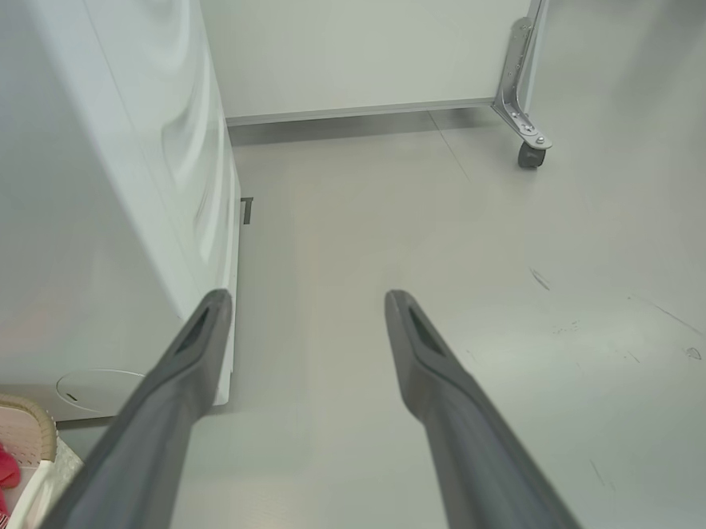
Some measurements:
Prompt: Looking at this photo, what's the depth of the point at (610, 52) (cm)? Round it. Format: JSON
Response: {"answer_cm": 134}

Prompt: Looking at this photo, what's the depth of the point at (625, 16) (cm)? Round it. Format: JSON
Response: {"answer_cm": 165}

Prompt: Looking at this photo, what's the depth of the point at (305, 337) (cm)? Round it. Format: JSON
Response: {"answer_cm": 54}

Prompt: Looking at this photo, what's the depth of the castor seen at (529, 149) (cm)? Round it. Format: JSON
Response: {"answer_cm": 82}

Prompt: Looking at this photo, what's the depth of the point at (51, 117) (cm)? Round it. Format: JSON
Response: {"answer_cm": 19}

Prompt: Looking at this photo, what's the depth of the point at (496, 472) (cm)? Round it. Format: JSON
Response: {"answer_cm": 7}

